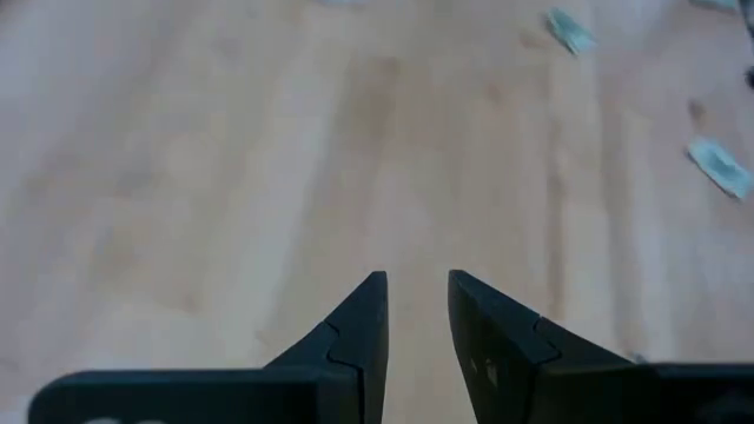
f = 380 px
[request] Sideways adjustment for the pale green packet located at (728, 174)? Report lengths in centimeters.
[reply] I'd say 30.2 cm to the right.
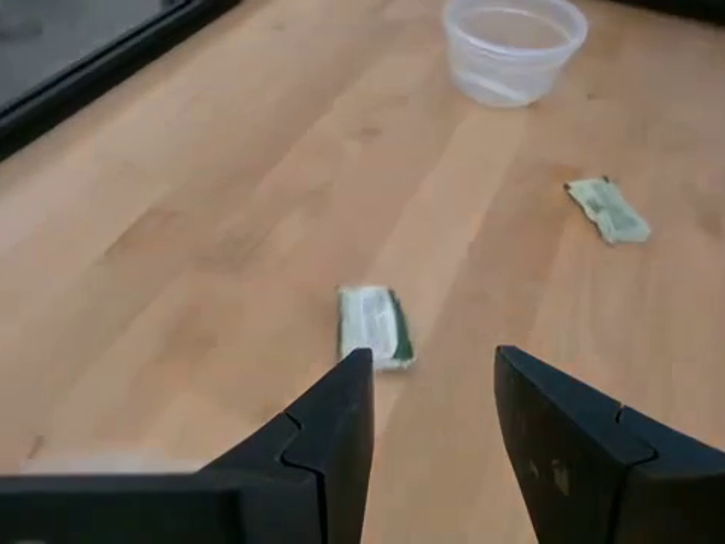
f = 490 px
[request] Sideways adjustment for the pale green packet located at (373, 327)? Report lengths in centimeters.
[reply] I'd say 1.7 cm to the left.
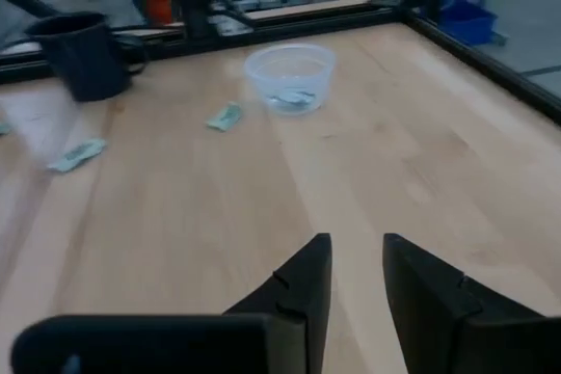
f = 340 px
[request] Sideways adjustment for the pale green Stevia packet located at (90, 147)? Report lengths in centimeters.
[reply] I'd say 26.9 cm to the left.
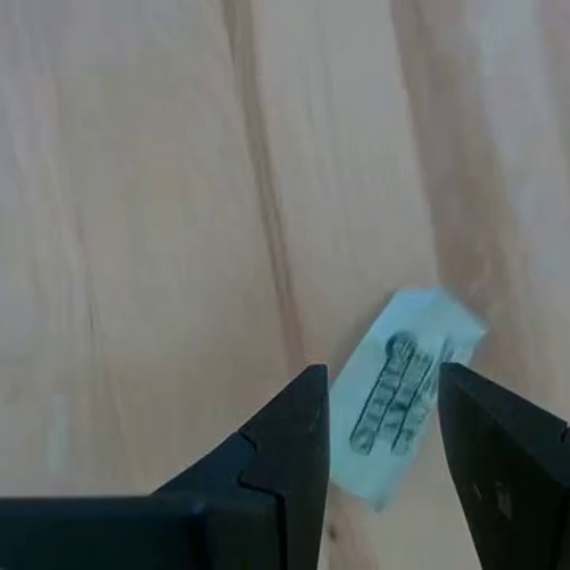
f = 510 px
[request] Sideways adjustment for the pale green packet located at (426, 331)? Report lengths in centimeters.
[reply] I'd say 1.7 cm to the right.
